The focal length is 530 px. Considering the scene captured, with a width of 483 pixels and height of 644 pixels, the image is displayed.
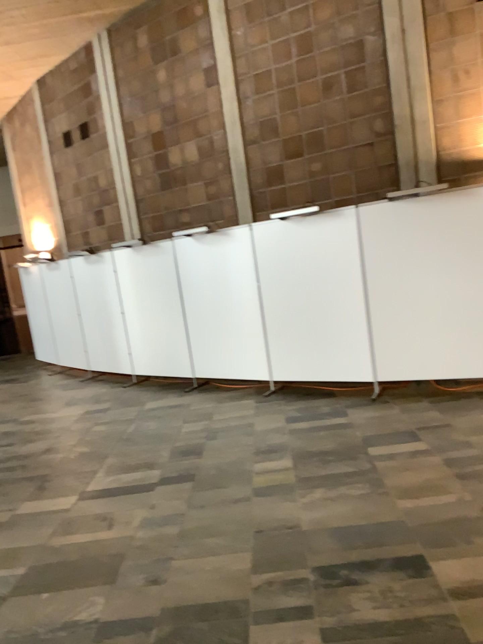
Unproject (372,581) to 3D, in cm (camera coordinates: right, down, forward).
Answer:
(64, 129, 258)

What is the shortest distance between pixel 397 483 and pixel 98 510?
2.06m

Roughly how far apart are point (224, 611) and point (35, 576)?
1.22 meters

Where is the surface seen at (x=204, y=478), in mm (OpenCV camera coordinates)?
(-274, 1222, 3982)

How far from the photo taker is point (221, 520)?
332 centimetres

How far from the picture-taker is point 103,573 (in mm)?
2943

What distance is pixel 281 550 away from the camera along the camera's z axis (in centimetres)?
291

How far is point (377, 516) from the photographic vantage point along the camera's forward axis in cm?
315

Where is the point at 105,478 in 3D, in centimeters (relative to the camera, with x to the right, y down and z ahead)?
(-108, 131, 425)

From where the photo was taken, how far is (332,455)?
13.4 feet

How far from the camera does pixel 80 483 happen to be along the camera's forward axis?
4227mm

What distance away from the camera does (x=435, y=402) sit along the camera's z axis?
496 centimetres

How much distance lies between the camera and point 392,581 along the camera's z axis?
8.40ft

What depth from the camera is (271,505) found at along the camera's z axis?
3.43 m
